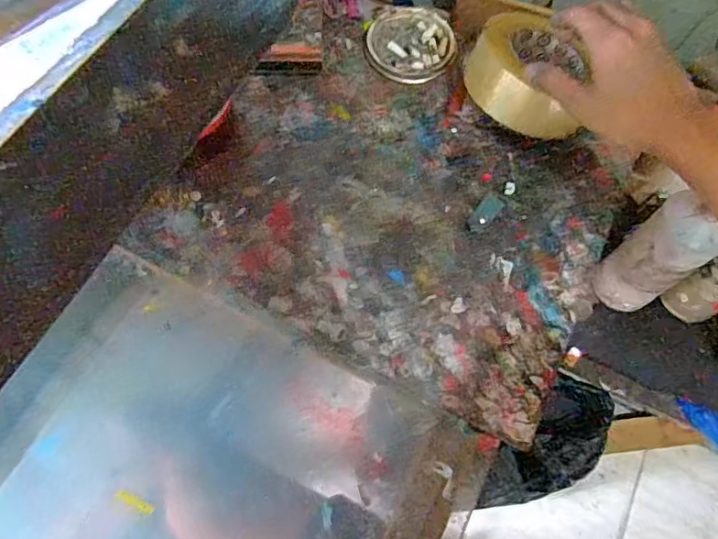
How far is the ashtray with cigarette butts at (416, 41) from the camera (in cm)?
60.4
